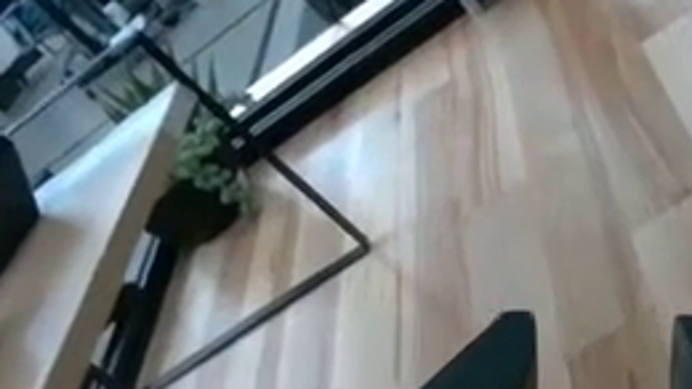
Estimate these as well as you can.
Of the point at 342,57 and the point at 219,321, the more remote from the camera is the point at 342,57.
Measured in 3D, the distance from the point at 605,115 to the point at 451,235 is 11 centimeters.
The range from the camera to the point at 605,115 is 46 centimeters.
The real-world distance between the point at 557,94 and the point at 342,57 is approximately 31 centimeters.
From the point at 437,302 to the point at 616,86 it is 16 centimeters.
